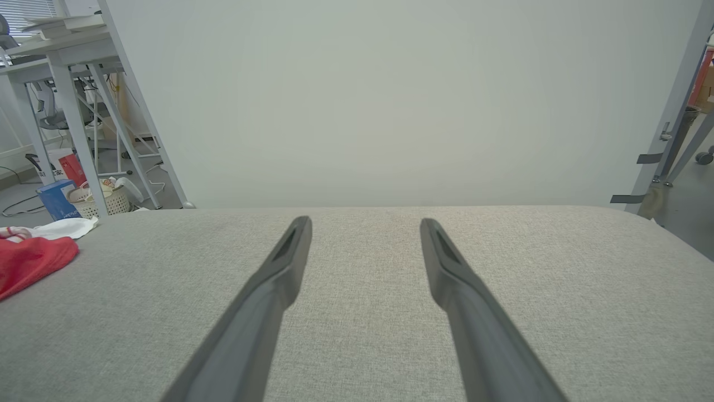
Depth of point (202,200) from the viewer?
Roughly 78.9 cm.
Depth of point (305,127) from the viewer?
Roughly 60.5 cm.
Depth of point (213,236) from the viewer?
Roughly 40.5 cm.
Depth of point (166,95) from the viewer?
Roughly 64.7 cm.
